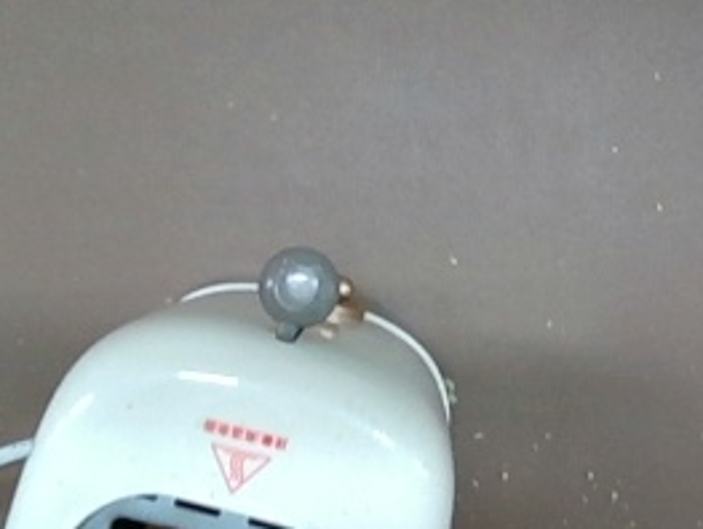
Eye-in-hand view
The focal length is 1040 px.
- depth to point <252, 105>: 45.3cm
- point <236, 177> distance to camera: 45.4cm
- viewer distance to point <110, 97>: 45.5cm
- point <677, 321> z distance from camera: 44.8cm
